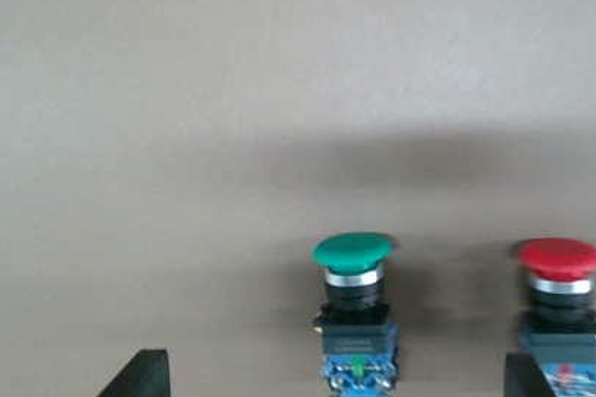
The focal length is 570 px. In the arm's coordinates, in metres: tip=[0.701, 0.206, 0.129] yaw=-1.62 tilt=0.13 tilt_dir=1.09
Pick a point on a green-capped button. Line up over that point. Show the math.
Green-capped button: pixel (354, 315)
Going straight down, the gripper lands at: (385, 266)
Error right in the picture ≈ -0.015 m
Error up in the picture ≈ -0.023 m
Picture right, in the arm's axes = (cos(yaw), sin(yaw)) = (cos(-1.62), sin(-1.62)) = (-0.049, -0.999)
Picture up, in the arm's axes = (-sin(yaw), cos(yaw)) = (0.999, -0.049)
Move = error right × picture right + error up × picture up = -0.015 × (-0.049, -0.999) + (-0.023) × (0.999, -0.049) = (-0.022, 0.016) m
Target = tip + move = (0.701, 0.206) + (-0.022, 0.016) = (0.679, 0.222) m
Distance to move = √((-0.022)² + 0.016²) = 0.027 m
Lined up before the move (within 0.02 m)? 0.027 ≥ 0.02, so no
